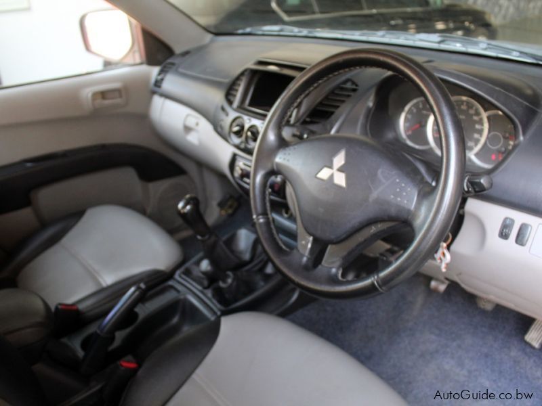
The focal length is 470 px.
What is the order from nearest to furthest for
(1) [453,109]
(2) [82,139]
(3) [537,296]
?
(1) [453,109] → (3) [537,296] → (2) [82,139]

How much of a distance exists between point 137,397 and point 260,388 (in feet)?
0.83

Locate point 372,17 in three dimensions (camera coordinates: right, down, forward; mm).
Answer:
(376, -688, 1729)

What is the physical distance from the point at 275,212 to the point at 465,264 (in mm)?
574

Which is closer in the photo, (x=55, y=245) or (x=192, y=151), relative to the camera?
(x=55, y=245)

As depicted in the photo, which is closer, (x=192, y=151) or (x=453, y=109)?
(x=453, y=109)

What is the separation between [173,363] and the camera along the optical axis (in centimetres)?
100

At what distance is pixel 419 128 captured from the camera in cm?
106

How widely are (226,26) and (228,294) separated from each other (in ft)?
3.72

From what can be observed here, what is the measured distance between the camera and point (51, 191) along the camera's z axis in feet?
5.49

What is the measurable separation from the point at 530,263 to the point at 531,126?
27cm

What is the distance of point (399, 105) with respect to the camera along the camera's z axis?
1.09 metres

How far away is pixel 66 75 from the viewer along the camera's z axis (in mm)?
1717

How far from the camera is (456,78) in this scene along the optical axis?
959 mm

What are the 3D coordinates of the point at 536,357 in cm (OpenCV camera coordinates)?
(83, 48, 145)

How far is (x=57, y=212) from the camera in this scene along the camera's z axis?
171cm

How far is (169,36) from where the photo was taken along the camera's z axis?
1.87 metres

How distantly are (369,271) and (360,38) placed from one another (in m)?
0.76

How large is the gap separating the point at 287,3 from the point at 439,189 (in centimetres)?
142

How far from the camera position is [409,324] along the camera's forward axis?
1.63 metres

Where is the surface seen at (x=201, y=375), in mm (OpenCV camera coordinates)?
(-146, 364, 980)

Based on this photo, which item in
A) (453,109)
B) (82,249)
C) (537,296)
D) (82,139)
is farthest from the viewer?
(82,139)
